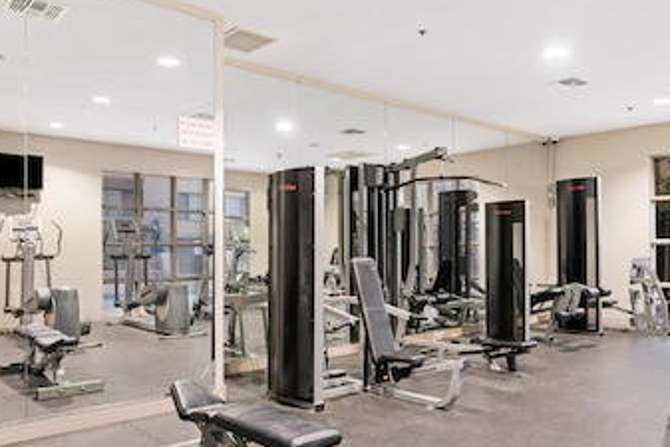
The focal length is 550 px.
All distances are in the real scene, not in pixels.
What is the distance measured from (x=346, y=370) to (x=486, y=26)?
3467 mm

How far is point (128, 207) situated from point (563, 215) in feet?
21.0

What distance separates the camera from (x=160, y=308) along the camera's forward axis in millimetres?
5975

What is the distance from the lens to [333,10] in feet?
14.6

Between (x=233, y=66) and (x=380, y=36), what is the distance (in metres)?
1.51

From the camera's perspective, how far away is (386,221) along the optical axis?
18.2 feet

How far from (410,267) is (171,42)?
11.6 feet

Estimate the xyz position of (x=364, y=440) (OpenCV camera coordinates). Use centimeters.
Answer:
(21, 141, 356)

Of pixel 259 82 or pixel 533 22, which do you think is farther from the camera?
pixel 259 82

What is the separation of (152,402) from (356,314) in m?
2.13

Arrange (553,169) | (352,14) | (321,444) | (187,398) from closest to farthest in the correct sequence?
(321,444)
(187,398)
(352,14)
(553,169)

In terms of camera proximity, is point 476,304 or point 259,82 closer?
point 259,82

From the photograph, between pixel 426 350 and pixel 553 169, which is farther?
pixel 553 169

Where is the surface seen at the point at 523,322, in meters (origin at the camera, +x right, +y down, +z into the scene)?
(2.10, 1.10, 5.90)

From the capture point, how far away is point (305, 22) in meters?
4.69

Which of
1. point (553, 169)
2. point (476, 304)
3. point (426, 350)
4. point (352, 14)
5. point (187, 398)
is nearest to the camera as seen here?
point (187, 398)

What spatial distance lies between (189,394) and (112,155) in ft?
8.64

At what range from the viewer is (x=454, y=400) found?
4316mm

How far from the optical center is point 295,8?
4430mm

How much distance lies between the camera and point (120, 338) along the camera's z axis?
18.2 feet

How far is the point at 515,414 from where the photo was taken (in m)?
4.03

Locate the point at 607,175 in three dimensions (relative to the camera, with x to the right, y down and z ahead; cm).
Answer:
(447, -77, 869)

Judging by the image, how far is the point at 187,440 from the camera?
144 inches
